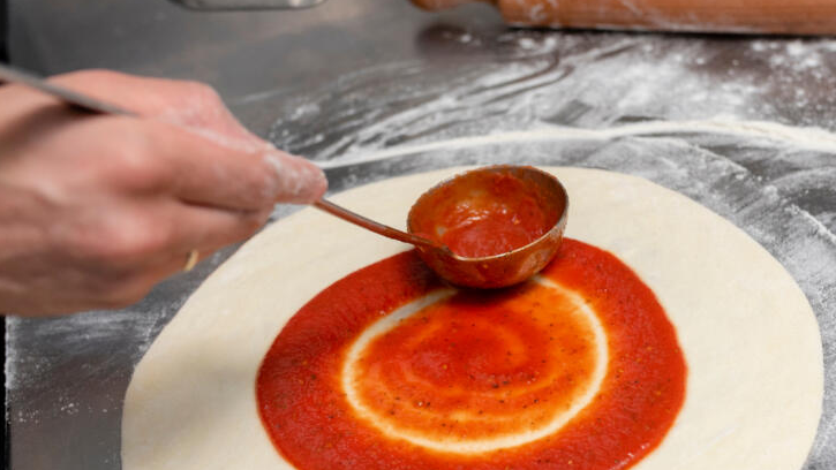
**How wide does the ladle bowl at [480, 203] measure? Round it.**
Around 7 centimeters

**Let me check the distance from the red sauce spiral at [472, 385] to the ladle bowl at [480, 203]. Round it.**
Around 11 centimeters

